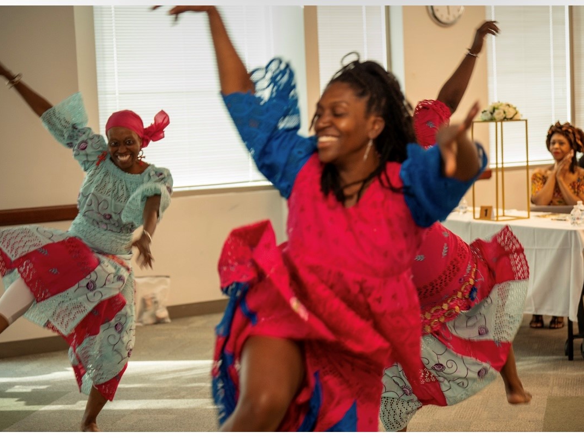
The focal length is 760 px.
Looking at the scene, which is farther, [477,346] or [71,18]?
[71,18]

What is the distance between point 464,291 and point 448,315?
0.12 m

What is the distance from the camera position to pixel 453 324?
298 centimetres

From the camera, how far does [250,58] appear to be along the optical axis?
6.97m

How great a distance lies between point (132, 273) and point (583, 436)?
88.0 inches

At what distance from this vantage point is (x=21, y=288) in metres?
3.52

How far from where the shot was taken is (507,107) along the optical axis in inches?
208

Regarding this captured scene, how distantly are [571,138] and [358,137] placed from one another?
438cm

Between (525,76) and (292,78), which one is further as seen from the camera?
(525,76)

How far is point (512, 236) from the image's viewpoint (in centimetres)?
301

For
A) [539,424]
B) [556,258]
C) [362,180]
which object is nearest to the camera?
[362,180]

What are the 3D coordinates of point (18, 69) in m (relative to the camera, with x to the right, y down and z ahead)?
(-1.92, -1.05, 5.35)

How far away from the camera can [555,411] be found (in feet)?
12.4

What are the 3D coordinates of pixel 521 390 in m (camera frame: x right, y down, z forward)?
(0.87, 0.65, 2.89)

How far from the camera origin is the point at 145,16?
6468mm

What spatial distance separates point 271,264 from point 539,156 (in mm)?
7552

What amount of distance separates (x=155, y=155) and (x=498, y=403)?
12.5 ft

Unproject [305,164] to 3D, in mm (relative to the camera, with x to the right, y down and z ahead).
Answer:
(37, -151, 2109)

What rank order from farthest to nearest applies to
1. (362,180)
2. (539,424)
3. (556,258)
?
(556,258) > (539,424) > (362,180)

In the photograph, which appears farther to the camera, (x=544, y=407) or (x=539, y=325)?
(x=539, y=325)

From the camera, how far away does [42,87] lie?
213 inches

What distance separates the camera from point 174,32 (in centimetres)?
656

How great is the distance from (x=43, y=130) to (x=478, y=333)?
3.67 m
